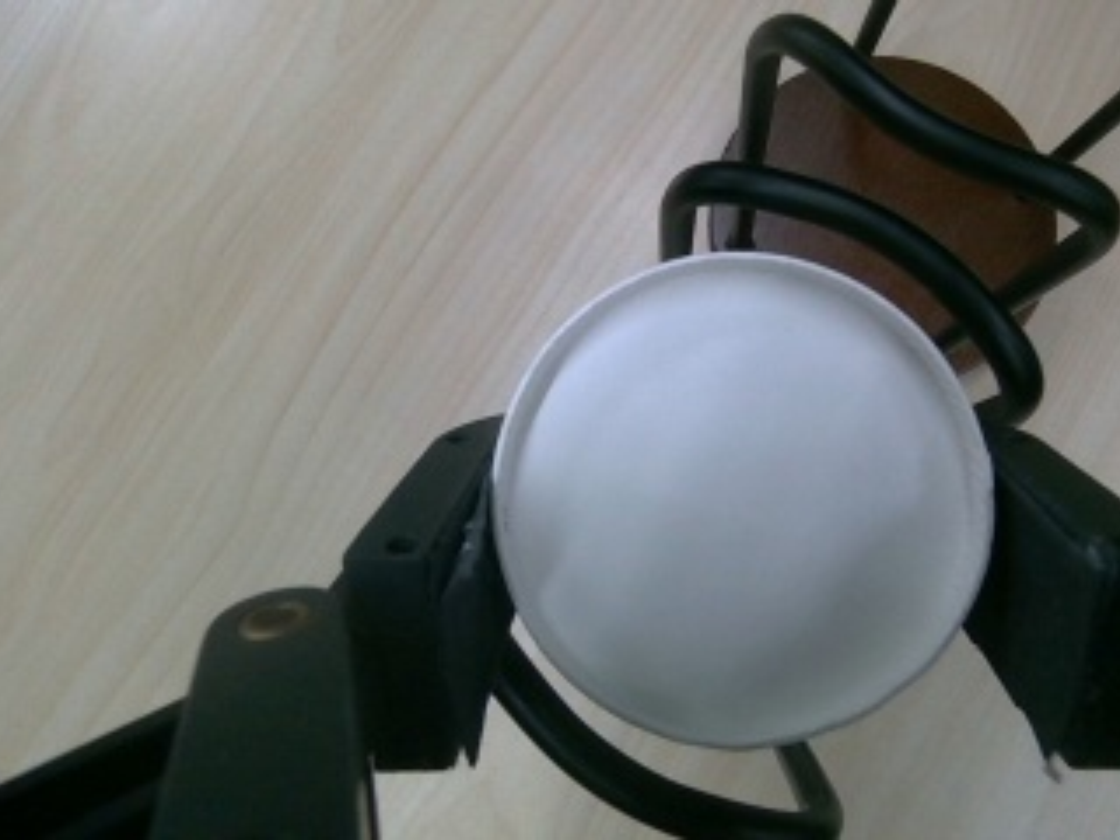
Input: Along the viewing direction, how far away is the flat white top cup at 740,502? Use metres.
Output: Estimated at 0.083 m.
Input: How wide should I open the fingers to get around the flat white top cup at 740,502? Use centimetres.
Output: Best guess: 5.4 cm.
